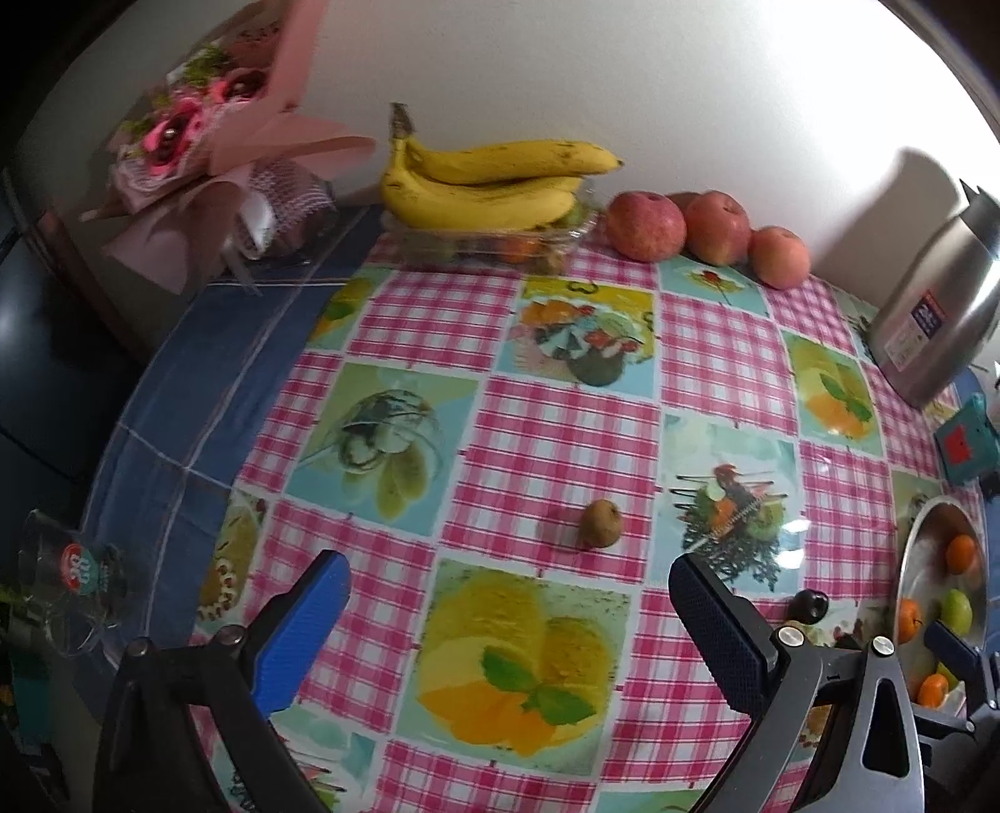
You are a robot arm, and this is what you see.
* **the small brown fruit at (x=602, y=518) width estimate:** 2 centimetres
